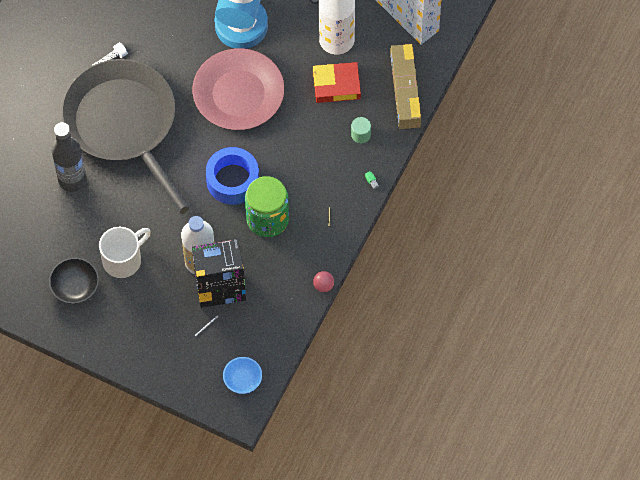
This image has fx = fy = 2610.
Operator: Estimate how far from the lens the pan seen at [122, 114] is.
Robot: 5.54 m
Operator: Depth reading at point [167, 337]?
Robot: 5.33 m
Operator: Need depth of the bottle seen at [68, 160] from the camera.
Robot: 5.34 m
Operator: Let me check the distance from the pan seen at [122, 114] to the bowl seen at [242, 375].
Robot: 0.65 m
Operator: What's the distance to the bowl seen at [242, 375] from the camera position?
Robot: 5.29 m
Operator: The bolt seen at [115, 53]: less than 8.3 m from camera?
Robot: yes
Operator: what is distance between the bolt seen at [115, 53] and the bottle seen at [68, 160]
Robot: 0.35 m
